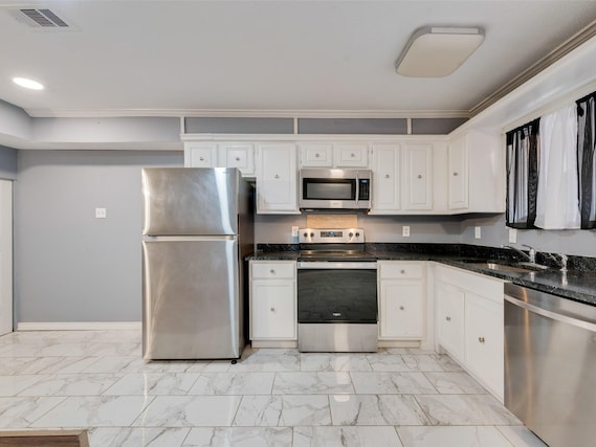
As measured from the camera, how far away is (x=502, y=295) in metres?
1.80

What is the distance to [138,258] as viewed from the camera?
352 centimetres

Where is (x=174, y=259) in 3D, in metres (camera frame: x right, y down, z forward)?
(-1.06, 0.31, 2.60)

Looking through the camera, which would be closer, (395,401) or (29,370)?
(395,401)

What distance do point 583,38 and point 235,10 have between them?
6.98ft

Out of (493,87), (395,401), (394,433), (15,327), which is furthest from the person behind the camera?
(15,327)

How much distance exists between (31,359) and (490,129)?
460 centimetres

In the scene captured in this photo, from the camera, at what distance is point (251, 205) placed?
3.20 metres

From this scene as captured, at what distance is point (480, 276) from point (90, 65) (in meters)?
3.24

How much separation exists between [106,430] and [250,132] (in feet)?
8.80

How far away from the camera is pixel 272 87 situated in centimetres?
260

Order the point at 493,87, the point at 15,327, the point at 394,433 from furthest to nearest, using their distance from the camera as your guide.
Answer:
the point at 15,327 → the point at 493,87 → the point at 394,433

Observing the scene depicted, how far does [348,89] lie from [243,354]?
260cm

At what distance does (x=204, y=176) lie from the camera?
2.58 m

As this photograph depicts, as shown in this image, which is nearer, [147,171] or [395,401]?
[395,401]

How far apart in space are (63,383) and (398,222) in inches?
132

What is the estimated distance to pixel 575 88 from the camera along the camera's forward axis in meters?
1.79

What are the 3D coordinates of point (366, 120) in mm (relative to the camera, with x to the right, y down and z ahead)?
(740, -1109, 3181)

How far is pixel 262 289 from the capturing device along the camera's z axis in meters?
2.87

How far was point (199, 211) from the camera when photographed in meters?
2.57

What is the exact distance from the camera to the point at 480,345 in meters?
2.05

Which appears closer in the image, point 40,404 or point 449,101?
point 40,404

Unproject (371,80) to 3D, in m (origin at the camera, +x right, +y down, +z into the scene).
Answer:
(0.61, -1.18, 2.43)
